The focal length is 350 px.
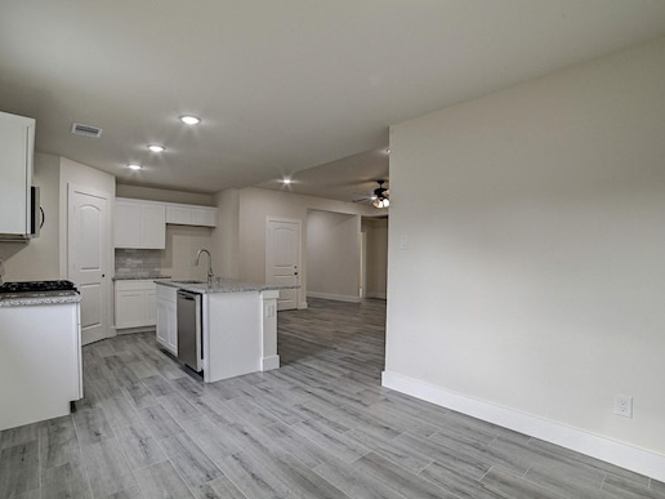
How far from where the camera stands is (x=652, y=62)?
2111 mm

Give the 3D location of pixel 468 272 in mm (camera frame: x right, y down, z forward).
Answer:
(1098, 192, 2868)

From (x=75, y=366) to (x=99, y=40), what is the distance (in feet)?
7.75

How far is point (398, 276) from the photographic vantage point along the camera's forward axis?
334 centimetres

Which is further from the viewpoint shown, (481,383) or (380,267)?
(380,267)

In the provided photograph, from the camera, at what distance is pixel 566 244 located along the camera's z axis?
241cm

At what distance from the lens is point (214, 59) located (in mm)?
2284

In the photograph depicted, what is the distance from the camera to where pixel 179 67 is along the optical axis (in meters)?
2.37

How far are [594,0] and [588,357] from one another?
2.01 m

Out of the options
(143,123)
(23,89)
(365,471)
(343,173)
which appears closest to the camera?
(365,471)

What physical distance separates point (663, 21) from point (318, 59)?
188cm

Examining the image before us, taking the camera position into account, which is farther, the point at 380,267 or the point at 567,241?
the point at 380,267

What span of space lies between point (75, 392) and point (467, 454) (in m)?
2.97

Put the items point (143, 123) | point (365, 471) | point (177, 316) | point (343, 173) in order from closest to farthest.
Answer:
point (365, 471)
point (143, 123)
point (177, 316)
point (343, 173)

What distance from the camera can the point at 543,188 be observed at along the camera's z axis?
2.52 metres

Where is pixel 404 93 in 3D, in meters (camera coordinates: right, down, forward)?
(0.54, -1.19, 2.73)

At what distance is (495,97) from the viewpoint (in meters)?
2.73

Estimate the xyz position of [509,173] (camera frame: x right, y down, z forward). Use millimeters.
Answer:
(1322, -565, 2675)

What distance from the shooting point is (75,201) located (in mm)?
4693

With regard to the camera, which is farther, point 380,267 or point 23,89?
point 380,267

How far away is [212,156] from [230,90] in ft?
6.27

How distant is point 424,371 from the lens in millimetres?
3111

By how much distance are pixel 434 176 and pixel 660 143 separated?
56.4 inches
